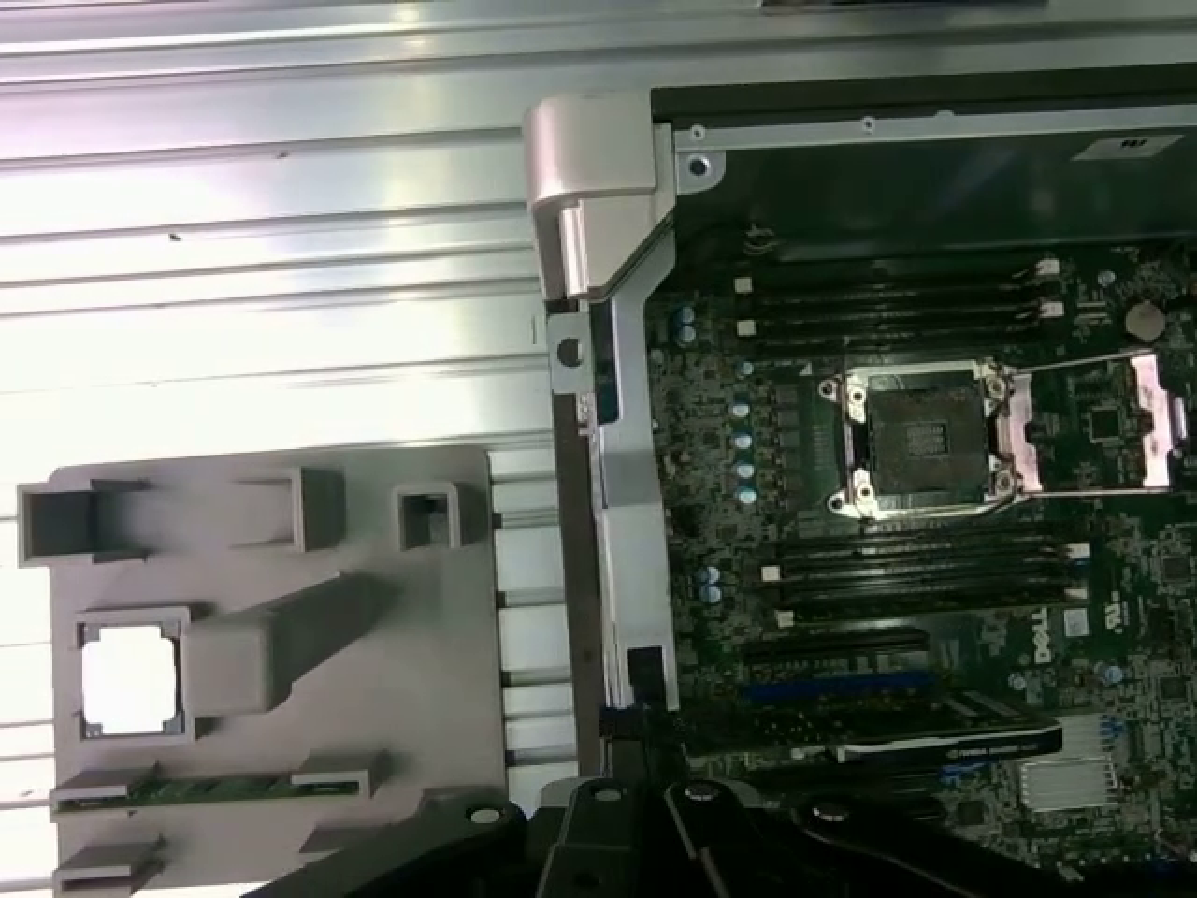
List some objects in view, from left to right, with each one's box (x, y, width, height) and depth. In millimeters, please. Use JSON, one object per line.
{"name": "gray plastic tray", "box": [21, 447, 484, 444], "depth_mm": 315}
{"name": "green computer motherboard", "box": [647, 245, 550, 631], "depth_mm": 355}

